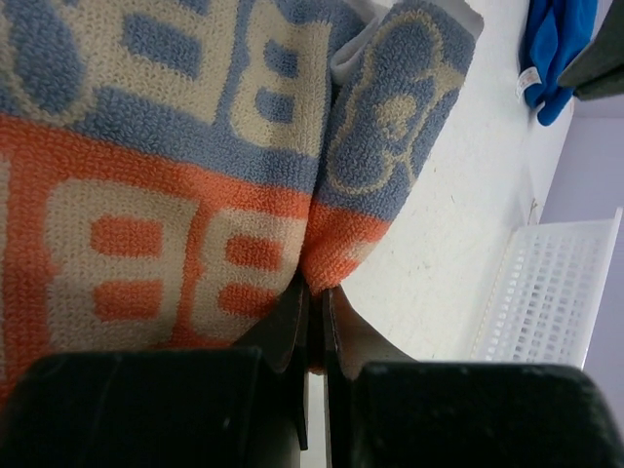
Where would you grab the patterned towel at x=185, y=163, its right or left side, to pull it in toward the middle of the image? right
A card covers exactly one half of the image, right or left. Which half must it be if the basket at x=544, y=299 is showing? left
Suppose a robot must pull the basket at x=544, y=299, not push it, so it ends up further off-centre in the image. Which side of the basket at x=544, y=299 should the gripper hold, right or left? right
If arms enter from the left and right edges of the photo and the nearer arm always does the grasp, should the right arm take the blue towel at x=560, y=24? yes
